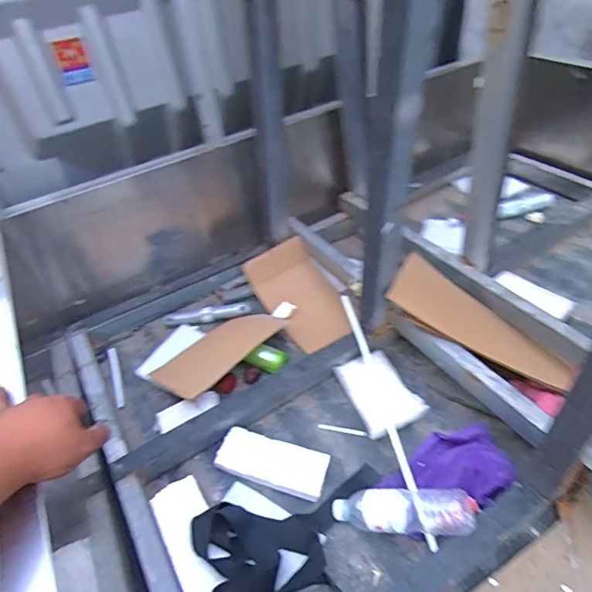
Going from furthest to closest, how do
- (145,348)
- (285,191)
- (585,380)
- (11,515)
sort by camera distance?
(285,191) > (145,348) > (585,380) > (11,515)

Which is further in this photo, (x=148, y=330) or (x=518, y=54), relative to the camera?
(x=148, y=330)

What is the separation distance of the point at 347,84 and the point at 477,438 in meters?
0.85

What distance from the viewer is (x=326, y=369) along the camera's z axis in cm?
93.4

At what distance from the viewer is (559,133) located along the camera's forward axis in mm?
1469

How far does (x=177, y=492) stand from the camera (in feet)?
2.50

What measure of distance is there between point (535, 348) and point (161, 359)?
842 millimetres

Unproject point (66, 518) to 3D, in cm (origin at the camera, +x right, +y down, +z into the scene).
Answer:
(-36.9, 35.7, 71.7)

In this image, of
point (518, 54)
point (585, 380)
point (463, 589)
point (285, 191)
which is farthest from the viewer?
point (285, 191)

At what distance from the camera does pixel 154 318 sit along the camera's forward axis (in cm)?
111.2

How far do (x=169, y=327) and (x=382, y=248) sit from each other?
0.56 meters

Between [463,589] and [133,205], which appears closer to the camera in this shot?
[463,589]

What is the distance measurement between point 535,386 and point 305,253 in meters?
0.59

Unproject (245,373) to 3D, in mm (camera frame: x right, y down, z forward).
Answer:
(-110, 169, 970)

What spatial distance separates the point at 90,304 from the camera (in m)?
1.09

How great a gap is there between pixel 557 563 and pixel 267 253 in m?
0.83

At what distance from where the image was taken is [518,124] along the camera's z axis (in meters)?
1.50

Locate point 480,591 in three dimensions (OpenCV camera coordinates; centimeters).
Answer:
(26.8, 43.0, 64.8)

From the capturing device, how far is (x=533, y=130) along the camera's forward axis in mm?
1490

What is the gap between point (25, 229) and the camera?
94.1cm

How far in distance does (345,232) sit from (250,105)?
0.47 meters

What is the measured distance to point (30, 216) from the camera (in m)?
0.92

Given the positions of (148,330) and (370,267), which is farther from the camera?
(148,330)
